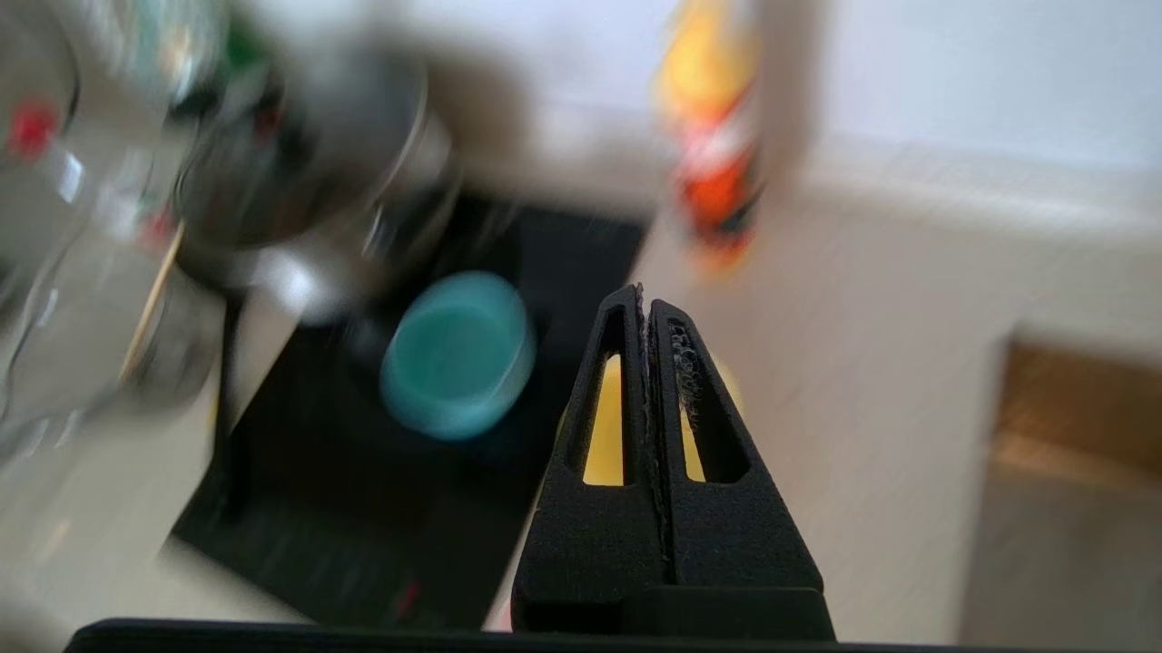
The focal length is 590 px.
How wide does the blue bowl measure (millimetres)?
about 119 mm
How far is the blue bowl from where the picture was taken (millimetres)?
about 487 mm
